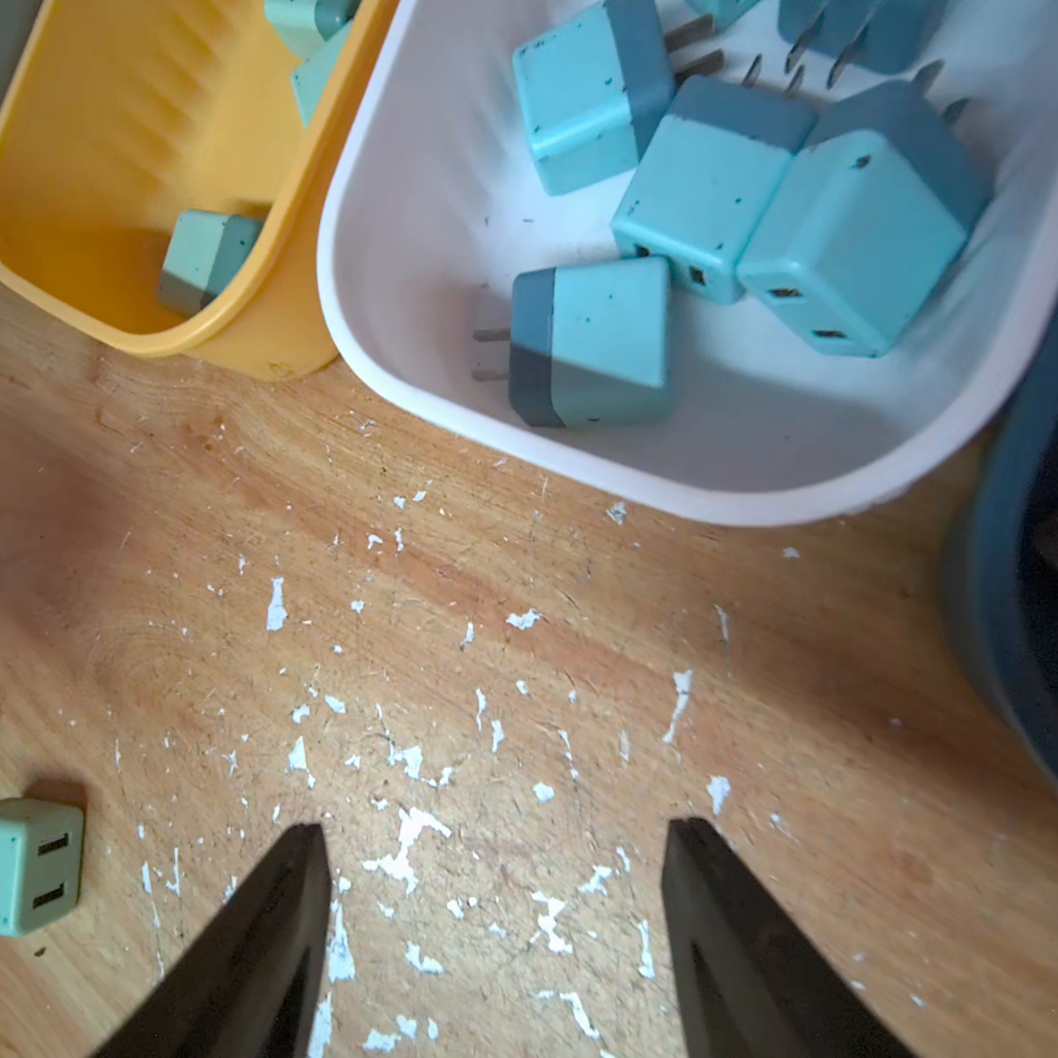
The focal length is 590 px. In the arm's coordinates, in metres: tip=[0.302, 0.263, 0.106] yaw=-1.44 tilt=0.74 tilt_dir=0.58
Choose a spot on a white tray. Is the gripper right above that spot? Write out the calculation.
White tray: pixel (410, 218)
Going straight down, the gripper lands at: (611, 752)
Gap right in the image ≈ -0.052 m
Gap up in the image ≈ 0.156 m
Image right, in the arm's axes = (cos(yaw), sin(yaw)) = (cos(-1.44), sin(-1.44)) = (0.130, -0.991)
Image up, in the arm's axes = (-sin(yaw), cos(yaw)) = (0.991, 0.130)
Move = gap right × image right + gap up × image up = -0.052 × (0.130, -0.991) + 0.156 × (0.991, 0.130) = (0.148, 0.072) m
Target = tip + move = (0.302, 0.263) + (0.148, 0.072) = (0.450, 0.335) m
Distance to move = √(0.148² + 0.072²) = 0.165 m
Lined up (within 0.02 m)? 0.165 ≥ 0.02, so no
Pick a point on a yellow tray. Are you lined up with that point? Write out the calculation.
Yellow tray: pixel (145, 122)
Going straight down, the gripper lands at: (611, 752)
Gap right in the image ≈ -0.200 m
Gap up in the image ≈ 0.246 m
Image right, in the arm's axes = (cos(yaw), sin(yaw)) = (cos(-1.44), sin(-1.44)) = (0.130, -0.991)
Image up, in the arm's axes = (-sin(yaw), cos(yaw)) = (0.991, 0.130)
Move = gap right × image right + gap up × image up = -0.200 × (0.130, -0.991) + 0.246 × (0.991, 0.130) = (0.218, 0.230) m
Target = tip + move = (0.302, 0.263) + (0.218, 0.230) = (0.520, 0.493) m
Distance to move = √(0.218² + 0.230²) = 0.317 m
Lined up (within 0.02 m)? 0.317 ≥ 0.02, so no
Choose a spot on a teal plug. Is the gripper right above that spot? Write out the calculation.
Teal plug: pixel (16, 843)
Going straight down, the gripper lands at: (611, 752)
Gap right in the image ≈ -0.228 m
Gap up in the image ≈ -0.044 m
Image right, in the arm's axes = (cos(yaw), sin(yaw)) = (cos(-1.44), sin(-1.44)) = (0.130, -0.991)
Image up, in the arm's axes = (-sin(yaw), cos(yaw)) = (0.991, 0.130)
Move = gap right × image right + gap up × image up = -0.228 × (0.130, -0.991) + (-0.044) × (0.991, 0.130) = (-0.073, 0.220) m
Target = tip + move = (0.302, 0.263) + (-0.073, 0.220) = (0.229, 0.483) m
Distance to move = √((-0.073)² + 0.220²) = 0.232 m
Lined up (within 0.02 m)? 0.232 ≥ 0.02, so no
